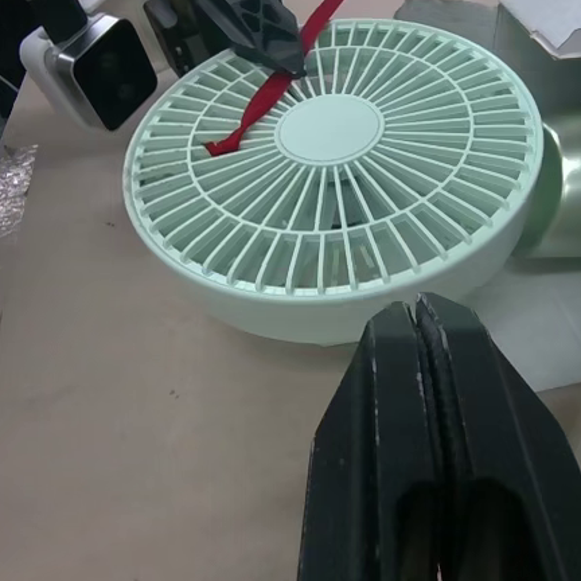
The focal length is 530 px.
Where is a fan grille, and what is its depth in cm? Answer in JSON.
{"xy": [394, 156], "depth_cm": 15.8}
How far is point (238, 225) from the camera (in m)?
0.146
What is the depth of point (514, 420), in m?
0.063
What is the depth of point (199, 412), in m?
0.187
